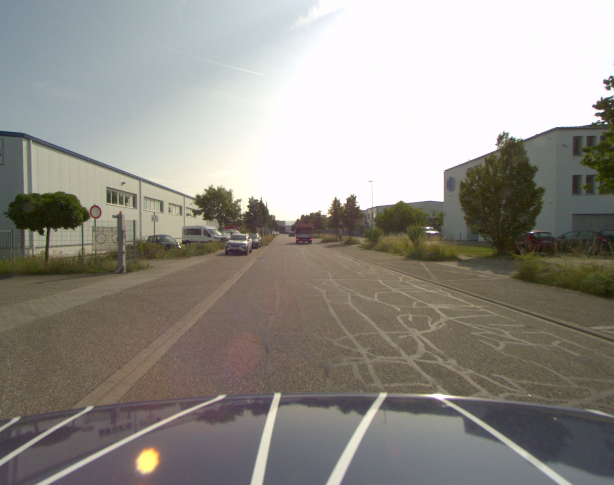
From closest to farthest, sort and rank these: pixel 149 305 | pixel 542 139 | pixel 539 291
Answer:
pixel 149 305, pixel 539 291, pixel 542 139

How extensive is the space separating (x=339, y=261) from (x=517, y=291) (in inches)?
411

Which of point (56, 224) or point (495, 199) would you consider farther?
point (495, 199)

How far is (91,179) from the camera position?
79.1 ft

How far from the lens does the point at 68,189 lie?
21.3 meters

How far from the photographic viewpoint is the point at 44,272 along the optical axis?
10920 millimetres

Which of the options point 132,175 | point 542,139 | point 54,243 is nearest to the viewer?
point 54,243

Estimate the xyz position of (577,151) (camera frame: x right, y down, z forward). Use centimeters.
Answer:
(2488, -855, 3158)

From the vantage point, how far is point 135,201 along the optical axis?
32.2 m

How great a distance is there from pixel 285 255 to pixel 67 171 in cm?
1713

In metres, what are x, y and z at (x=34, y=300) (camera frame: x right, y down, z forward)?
(-6.72, 1.42, 7.08)

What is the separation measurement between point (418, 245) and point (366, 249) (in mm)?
8628

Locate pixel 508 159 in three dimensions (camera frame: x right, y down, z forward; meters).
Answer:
(10.72, -4.52, 17.95)

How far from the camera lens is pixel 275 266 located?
15986 millimetres

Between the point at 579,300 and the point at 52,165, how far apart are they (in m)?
27.3

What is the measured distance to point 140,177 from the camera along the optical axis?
107 ft

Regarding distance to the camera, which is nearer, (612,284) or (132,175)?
(612,284)

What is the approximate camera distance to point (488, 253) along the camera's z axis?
22.2m

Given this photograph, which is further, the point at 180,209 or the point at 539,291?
the point at 180,209

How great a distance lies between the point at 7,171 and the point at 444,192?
45.3 metres

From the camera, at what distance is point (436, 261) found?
17.0 metres

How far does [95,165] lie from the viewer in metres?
24.6

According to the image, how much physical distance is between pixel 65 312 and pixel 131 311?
132cm
